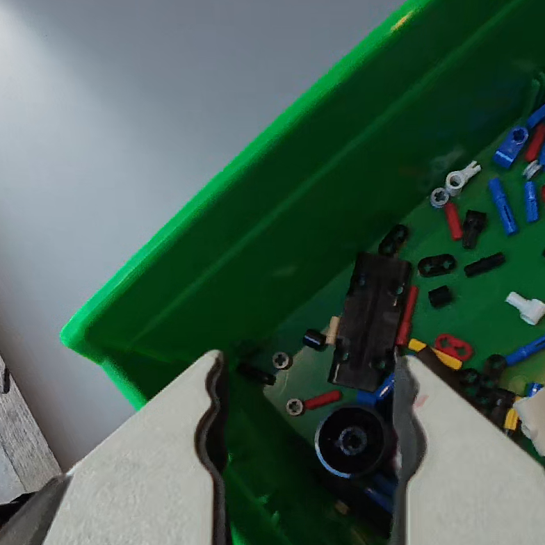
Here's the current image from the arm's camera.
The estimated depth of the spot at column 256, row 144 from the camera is 0.16 meters.
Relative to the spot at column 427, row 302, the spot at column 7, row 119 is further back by 0.07 meters.
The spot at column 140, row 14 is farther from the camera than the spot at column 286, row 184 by 0.13 meters.
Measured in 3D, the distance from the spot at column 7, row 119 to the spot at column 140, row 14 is 0.08 meters.
